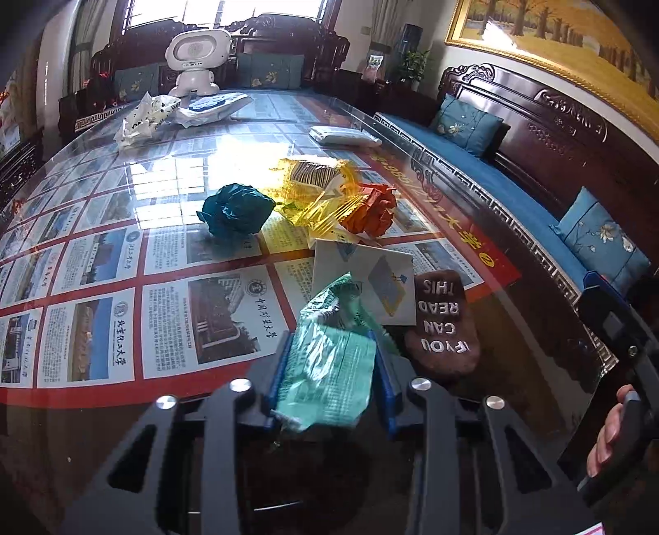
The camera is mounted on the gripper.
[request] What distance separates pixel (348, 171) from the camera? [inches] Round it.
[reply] Approximately 7 inches.
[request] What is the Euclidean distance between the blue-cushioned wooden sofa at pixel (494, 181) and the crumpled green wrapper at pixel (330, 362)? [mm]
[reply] Approximately 1184 millimeters.
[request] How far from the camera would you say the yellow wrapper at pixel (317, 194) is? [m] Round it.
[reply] Approximately 0.18 meters.
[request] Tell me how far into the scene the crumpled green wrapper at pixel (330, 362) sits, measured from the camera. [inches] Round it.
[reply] Approximately 4 inches.
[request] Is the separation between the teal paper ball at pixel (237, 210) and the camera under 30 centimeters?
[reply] Yes.
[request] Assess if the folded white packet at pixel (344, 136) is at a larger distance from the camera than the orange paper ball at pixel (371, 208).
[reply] Yes.
